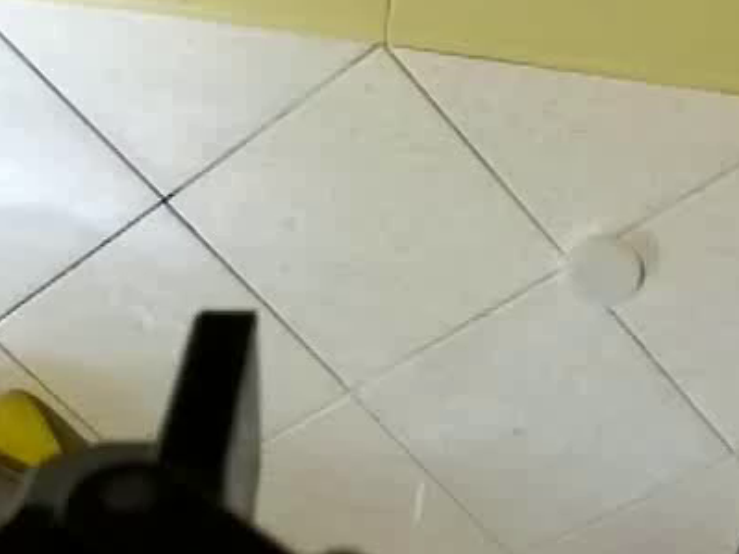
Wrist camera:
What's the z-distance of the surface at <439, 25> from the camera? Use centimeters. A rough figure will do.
45 cm

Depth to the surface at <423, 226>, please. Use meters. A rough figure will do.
0.50 m

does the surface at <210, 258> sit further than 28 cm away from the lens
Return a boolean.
true

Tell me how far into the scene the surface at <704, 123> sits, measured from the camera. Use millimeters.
461 mm

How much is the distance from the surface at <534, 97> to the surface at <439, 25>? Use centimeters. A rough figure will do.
4 cm

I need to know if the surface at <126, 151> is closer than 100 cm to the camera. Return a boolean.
true

